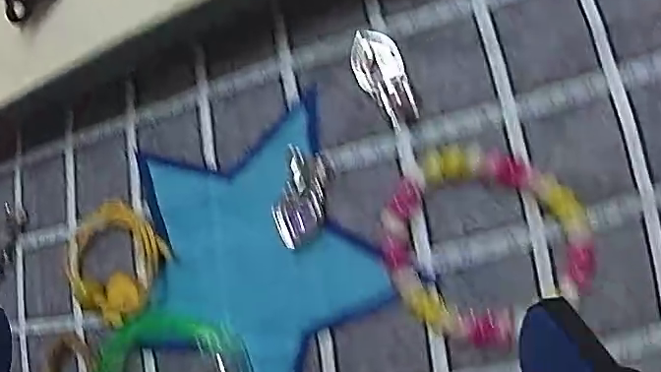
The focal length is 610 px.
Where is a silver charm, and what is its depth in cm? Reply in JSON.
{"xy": [375, 54], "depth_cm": 21.9}
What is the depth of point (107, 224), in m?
0.26
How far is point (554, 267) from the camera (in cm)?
17.3
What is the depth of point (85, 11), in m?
0.30
